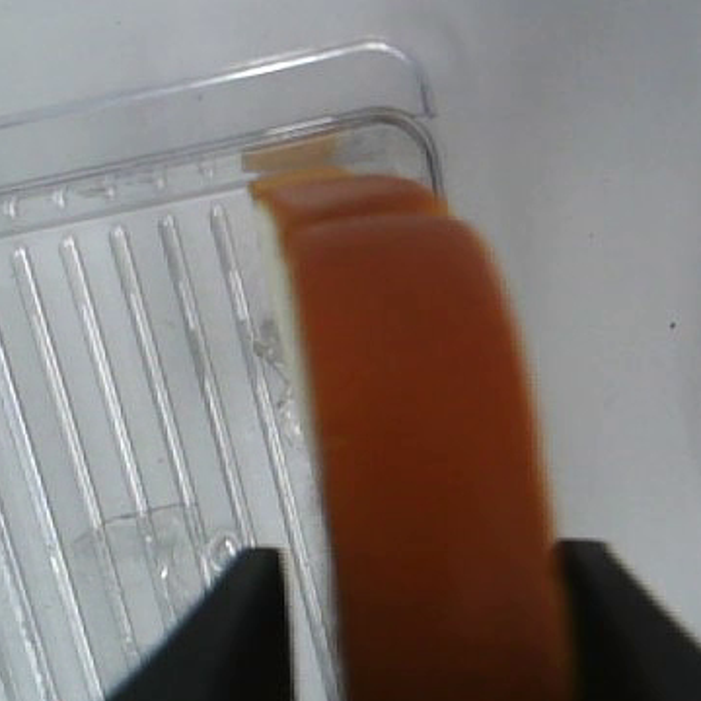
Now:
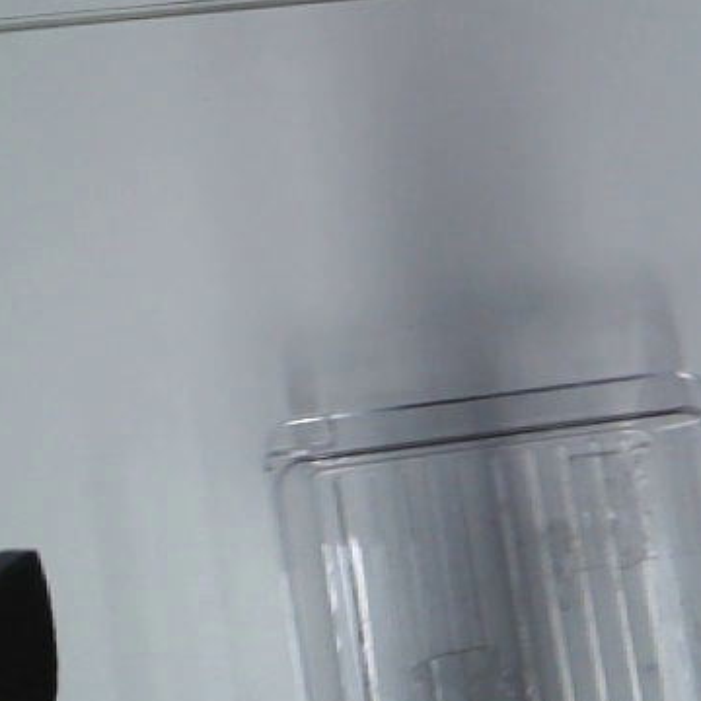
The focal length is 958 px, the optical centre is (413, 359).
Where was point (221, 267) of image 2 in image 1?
out of view
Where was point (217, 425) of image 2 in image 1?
out of view
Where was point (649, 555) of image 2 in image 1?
hidden
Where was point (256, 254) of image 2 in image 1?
out of view
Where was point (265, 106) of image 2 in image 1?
out of view
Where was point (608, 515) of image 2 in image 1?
hidden
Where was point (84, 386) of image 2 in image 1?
out of view
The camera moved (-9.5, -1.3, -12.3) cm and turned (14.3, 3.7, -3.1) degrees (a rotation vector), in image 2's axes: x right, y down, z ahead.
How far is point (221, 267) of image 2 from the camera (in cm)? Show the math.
Match in image 1: out of view, so can't triangulate
Depth by eye ~ 33.0 cm
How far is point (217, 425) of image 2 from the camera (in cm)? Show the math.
Match in image 1: out of view, so can't triangulate
Depth by eye ~ 32.7 cm
